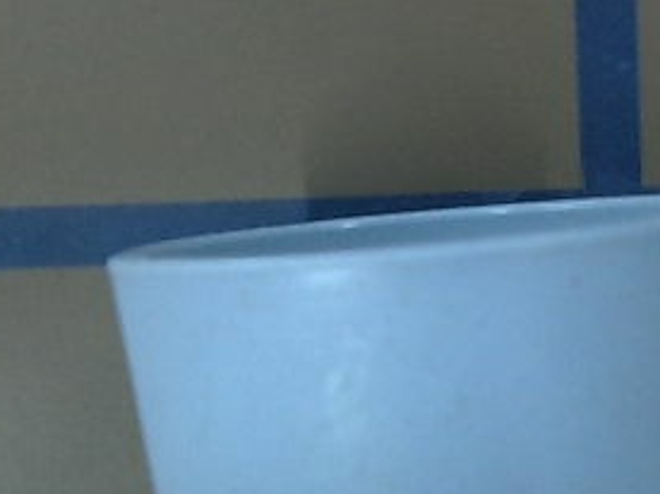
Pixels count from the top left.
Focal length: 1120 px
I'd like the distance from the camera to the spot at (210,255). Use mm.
186 millimeters

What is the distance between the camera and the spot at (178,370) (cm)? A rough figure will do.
13 centimeters

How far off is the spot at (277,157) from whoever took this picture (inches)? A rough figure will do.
7 inches

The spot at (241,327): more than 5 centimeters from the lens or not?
yes

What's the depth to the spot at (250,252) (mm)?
184 millimeters

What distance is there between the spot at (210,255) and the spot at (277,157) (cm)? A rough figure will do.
2 centimeters

